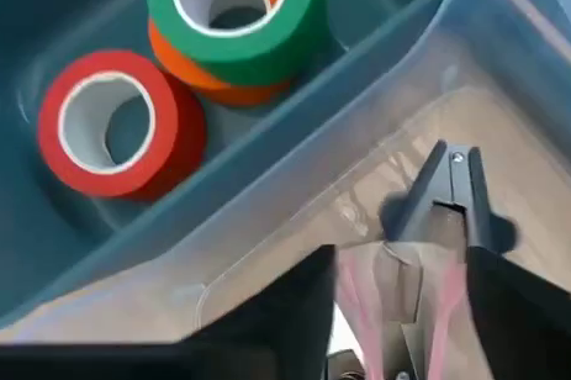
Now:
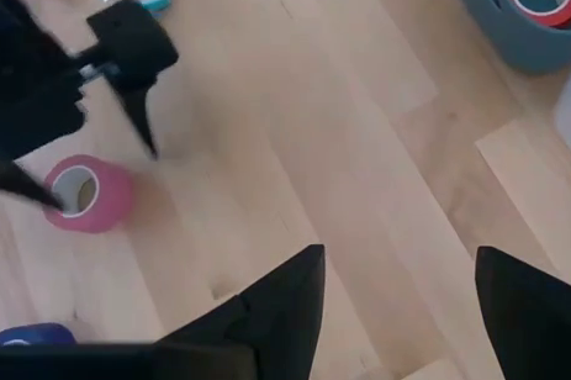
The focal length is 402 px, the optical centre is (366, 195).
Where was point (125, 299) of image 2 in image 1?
out of view
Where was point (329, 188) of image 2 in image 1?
out of view
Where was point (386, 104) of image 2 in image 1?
out of view
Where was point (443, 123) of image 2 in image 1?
hidden
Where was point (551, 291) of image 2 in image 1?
on the gripper
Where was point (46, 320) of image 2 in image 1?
out of view
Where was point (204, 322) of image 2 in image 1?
on the gripper
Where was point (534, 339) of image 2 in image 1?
on the gripper
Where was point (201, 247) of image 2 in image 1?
out of view
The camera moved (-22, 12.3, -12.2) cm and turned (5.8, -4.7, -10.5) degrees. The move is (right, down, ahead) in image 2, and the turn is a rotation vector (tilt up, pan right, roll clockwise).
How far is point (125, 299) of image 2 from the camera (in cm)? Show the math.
In image 1: out of view, so can't triangulate
Estimated depth: about 31.8 cm
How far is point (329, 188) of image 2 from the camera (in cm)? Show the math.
In image 1: out of view, so can't triangulate
Estimated depth: about 31.5 cm
